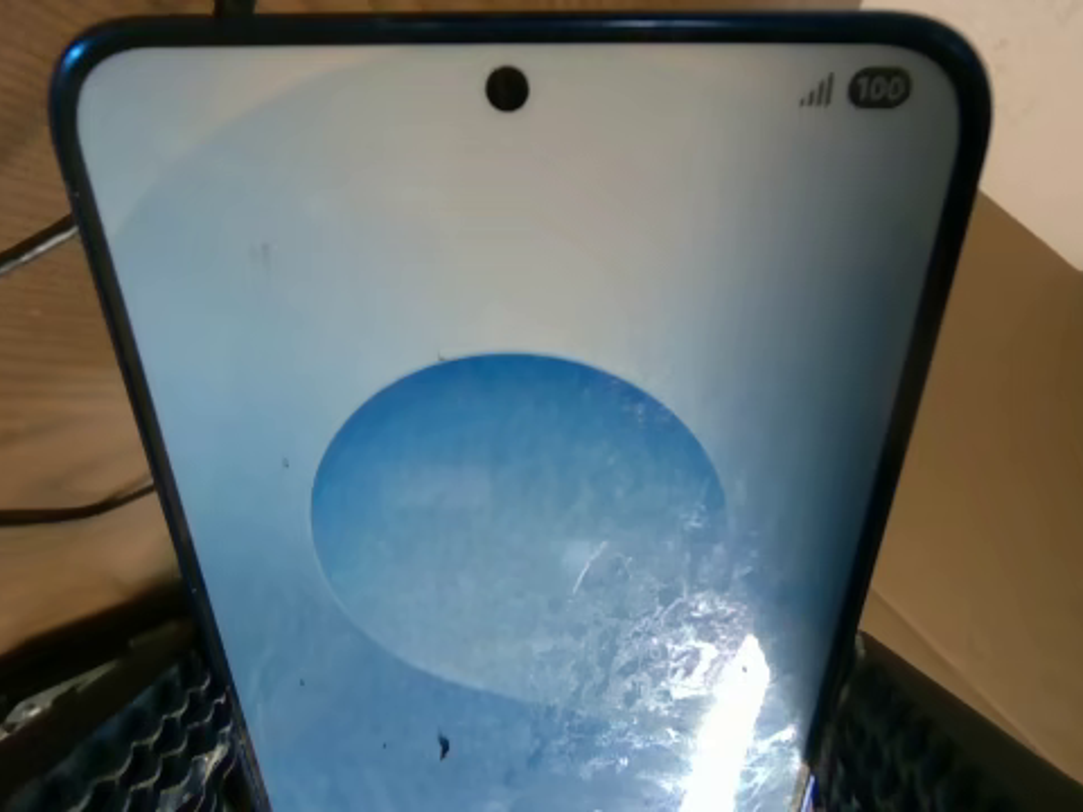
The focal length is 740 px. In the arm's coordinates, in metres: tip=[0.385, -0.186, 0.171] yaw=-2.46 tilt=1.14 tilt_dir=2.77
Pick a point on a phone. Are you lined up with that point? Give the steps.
Phone: pixel (522, 260)
Going straight down, the gripper lands at: (528, 666)
Gap right in the picture ≈ 0.029 m
Gap up in the picture ≈ 0.039 m
Picture right, in the arm's axes = (cos(yaw), sin(yaw)) = (cos(-2.46), sin(-2.46)) = (-0.777, -0.630)
Picture up, in the arm's axes = (-sin(yaw), cos(yaw)) = (0.630, -0.777)
Move = gap right * picture right + gap up * picture up = 0.029 * (-0.777, -0.630) + 0.039 * (0.630, -0.777) = (0.002, -0.049) m
Target = tip + move = (0.385, -0.186) + (0.002, -0.049) = (0.387, -0.235) m
Distance to move = sqrt(0.002^2 + (-0.049)^2) = 0.049 m
Lined up (within 0.02 m)? 0.049 >= 0.02, so no
